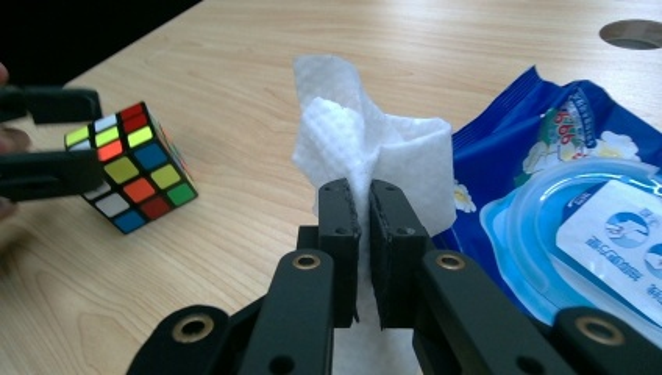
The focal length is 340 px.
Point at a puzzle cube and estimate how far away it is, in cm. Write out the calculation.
Pixel: (145, 188)
Edge pixels: (103, 119), (153, 219)
Size in the image = sqrt((153 - 103)**2 + (219 - 119)**2) = 112 px
Real size ~ 7.5 cm
Depth = focal length * real size / size in the image = 340 * 7.5 / 112 = 22.8 cm
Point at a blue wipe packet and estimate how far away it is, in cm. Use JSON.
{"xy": [550, 124], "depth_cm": 16.9}
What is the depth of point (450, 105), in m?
0.259
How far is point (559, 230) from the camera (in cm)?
15.1
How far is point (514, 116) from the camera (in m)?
0.186
